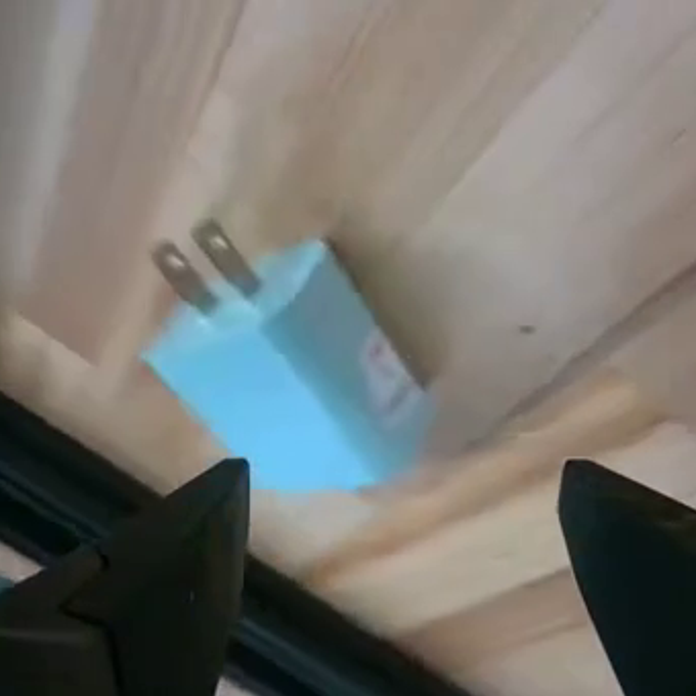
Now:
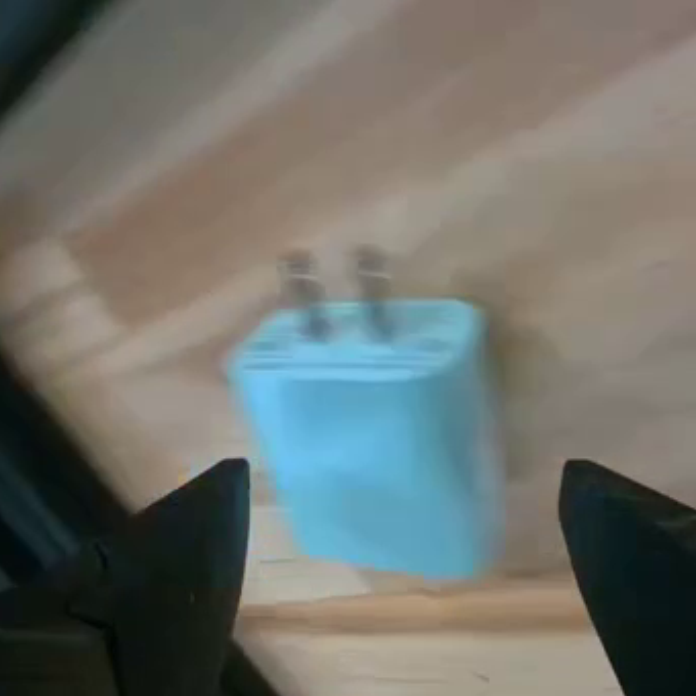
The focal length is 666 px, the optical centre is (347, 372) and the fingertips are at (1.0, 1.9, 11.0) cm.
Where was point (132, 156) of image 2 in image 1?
[17, 218]
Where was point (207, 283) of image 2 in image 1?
[118, 297]
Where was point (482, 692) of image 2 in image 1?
[510, 571]
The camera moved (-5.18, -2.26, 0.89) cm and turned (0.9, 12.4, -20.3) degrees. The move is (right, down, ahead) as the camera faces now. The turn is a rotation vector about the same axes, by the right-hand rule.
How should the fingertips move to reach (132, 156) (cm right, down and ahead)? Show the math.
In image 1: (17, 218)
Lens distortion: small
Corrected for the turn = (17, 218) rotated by (-0.9, -12.4, 20.3) degrees = (-94, 63)
Shift in x = -94 - 132 = -226 px
Pixels from centre = -94 - 347 = -441 px
Depth = (focal length · move right - pixels from centre · move ahead) / shift = (666 · (-5.18) - (-441) · 0.89) / (-226) = (-3449.88 - (-392.49)) / (-226) = -3057.39 / (-226) = 13.5 cm
Right of the camera = (x - centre x) · depth / focal length = (132 - 347) · 13.5 / 666 = -4.4 cm
Down from the camera = (y - centre y) · depth / focal length = (156 - 372) · 13.5 / 666 = -4.4 cm
From the fingertips = (right, down, depth) - fingertips = (-4.4, -4.4, 13.5) - (1.0, 1.9, 11.0) = (-5.4, -6.3, 2.5) cm
Between the fingers? no
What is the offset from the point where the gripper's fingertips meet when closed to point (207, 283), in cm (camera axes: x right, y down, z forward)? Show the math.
In image 1: (118, 297)
Lens distortion: small
Corrected for the turn = (118, 297) rotated by (-0.9, -12.4, 20.3) degrees = (-10, 191)
Shift in x = -10 - 207 = -217 px
Pixels from centre = -10 - 347 = -357 px
Depth = (focal length · move right - pixels from centre · move ahead) / shift = (666 · (-5.18) - (-357) · 0.89) / (-217) = (-3449.88 - (-317.73)) / (-217) = -3132.15 / (-217) = 14.4 cm
Right of the camera = (x - centre x) · depth / focal length = (207 - 347) · 14.4 / 666 = -3.0 cm
Down from the camera = (y - centre y) · depth / focal length = (283 - 372) · 14.4 / 666 = -1.9 cm
From the fingertips = (right, down, depth) - fingertips = (-3.0, -1.9, 14.4) - (1.0, 1.9, 11.0) = (-4.0, -3.8, 3.4) cm
Between the fingers? no
